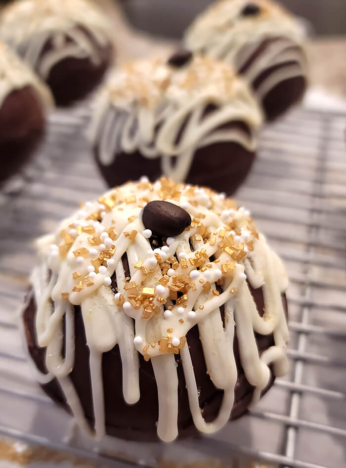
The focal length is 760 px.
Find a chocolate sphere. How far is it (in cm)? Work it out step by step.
Pixel: (157, 315)
Endpoints: (26, 336), (283, 293)
Size in the image = √((283 - 26)² + (336 - 293)²) = 261 px
Physical size ≈ 6.3 cm
Distance from the camera = focal length · physical size / size in the image = 760 · 6.3 / 261 = 18.3 cm
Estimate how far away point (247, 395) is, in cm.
18.9
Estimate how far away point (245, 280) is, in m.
0.19
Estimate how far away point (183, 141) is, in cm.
25.8
